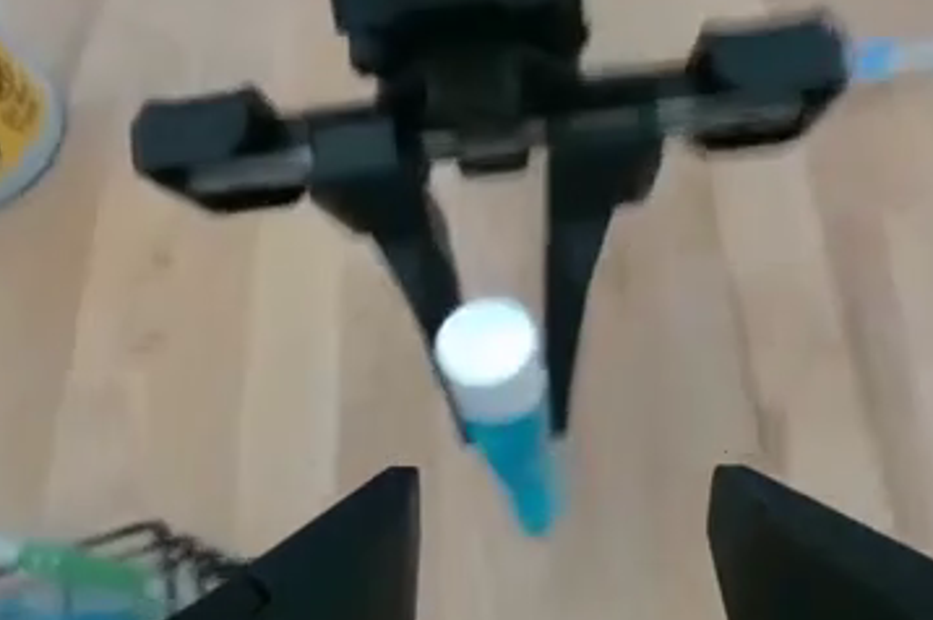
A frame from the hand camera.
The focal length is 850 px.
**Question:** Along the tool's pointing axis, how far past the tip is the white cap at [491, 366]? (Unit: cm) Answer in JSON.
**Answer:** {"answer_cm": 7.3}

